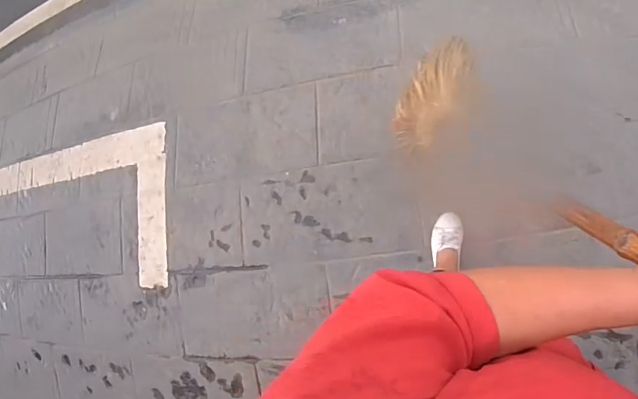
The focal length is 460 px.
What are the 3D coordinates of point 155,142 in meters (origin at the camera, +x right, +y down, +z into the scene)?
(-0.693, -0.212, 1.818)

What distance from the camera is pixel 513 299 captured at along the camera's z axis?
1.089ft

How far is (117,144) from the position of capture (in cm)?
189.9

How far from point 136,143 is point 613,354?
1.932 metres

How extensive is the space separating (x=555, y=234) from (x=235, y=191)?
1.073m

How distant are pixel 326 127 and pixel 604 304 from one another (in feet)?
4.234

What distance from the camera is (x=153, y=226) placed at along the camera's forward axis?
5.841 feet

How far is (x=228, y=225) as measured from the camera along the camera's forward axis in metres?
1.623

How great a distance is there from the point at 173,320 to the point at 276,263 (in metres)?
0.516

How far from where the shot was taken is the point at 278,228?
5.112ft

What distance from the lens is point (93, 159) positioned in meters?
1.976

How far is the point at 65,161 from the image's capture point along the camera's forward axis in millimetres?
2061

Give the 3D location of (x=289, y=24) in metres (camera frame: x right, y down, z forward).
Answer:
(-0.141, -0.645, 1.661)

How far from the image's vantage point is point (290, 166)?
1.570 metres

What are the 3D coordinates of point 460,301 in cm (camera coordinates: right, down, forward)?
(10.4, 7.9, 33.2)

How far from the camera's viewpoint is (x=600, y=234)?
441mm

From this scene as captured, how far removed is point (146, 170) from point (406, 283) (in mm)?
1694
